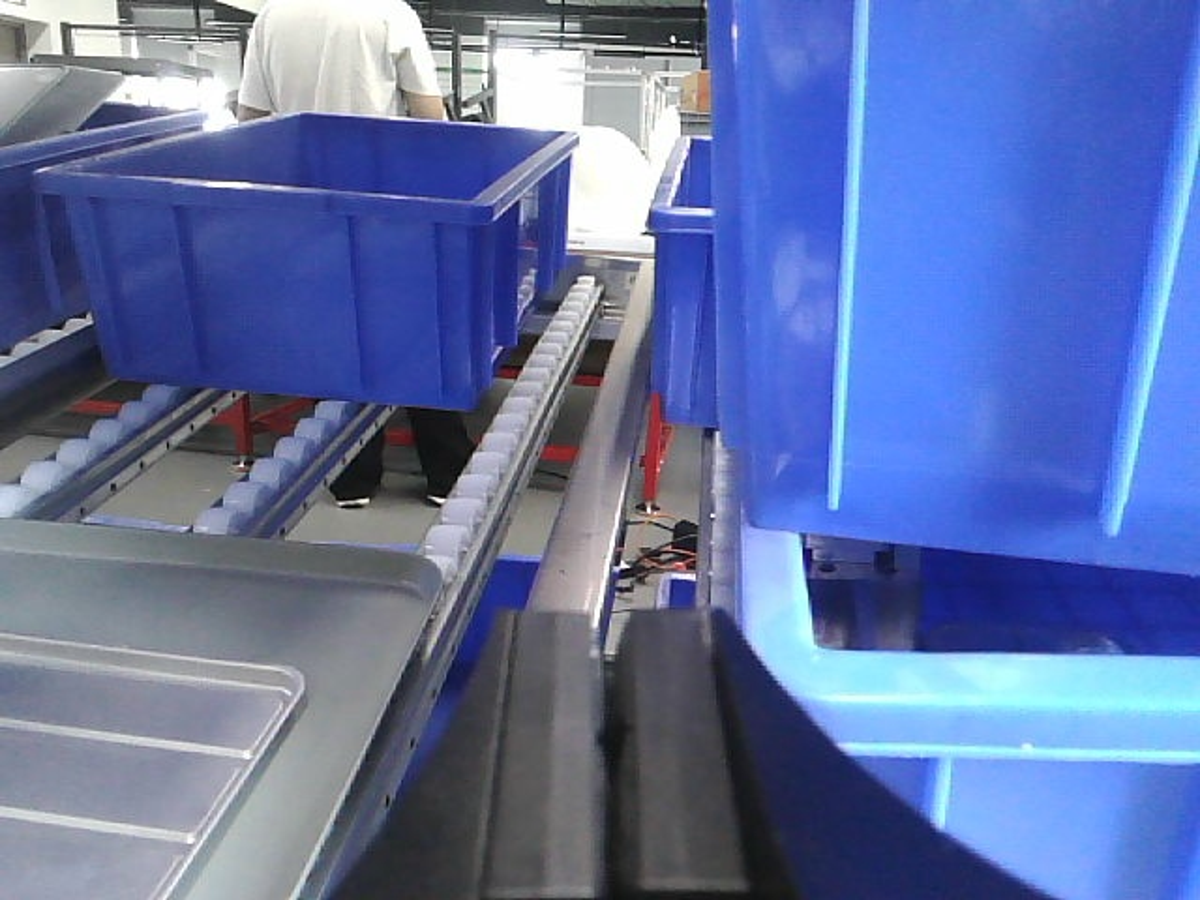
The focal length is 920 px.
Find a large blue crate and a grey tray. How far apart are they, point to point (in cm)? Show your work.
Large blue crate: pixel (289, 254), depth: about 69.9 cm
Grey tray: pixel (132, 749), depth: about 37.8 cm
Gap in the image plane: about 26.2 cm
Depth gap = 69.9 - 37.8 = 32.1 cm
Total distance = sqrt(gap in the image plane^2 + depth gap^2) = sqrt(26.2^2 + 32.1^2) = 41.4 cm
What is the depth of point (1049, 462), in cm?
25.1
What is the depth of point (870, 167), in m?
0.22
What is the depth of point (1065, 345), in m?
0.23
